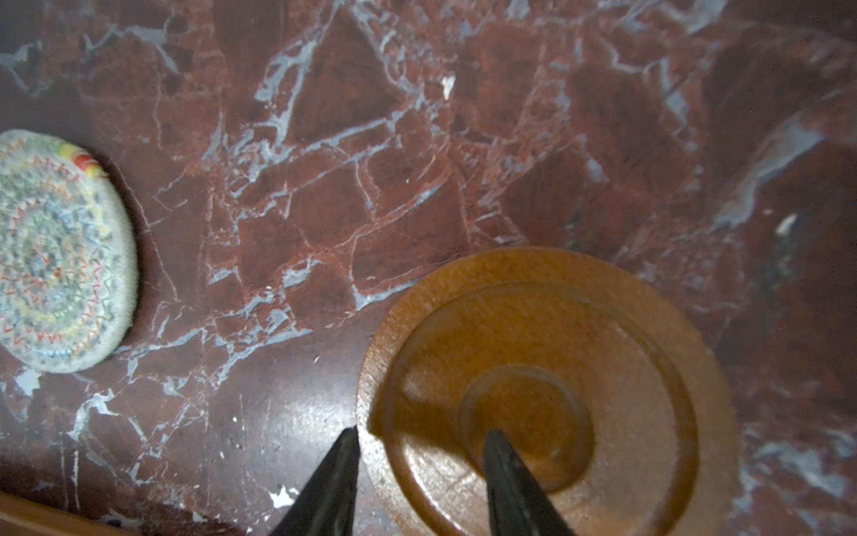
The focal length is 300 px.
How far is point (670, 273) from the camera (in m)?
0.089
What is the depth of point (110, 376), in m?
0.147
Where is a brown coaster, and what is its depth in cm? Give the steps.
Position in the image: (531, 343)
Edges: (358, 390), (728, 392)
Span in pixels = √((728 − 358)² + (392 − 390)²) = 370 px
Real span ≈ 10.5 cm
Depth = focal length × real span / span in pixels = 300 × 10.5 / 370 = 8.5 cm
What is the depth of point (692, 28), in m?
0.083
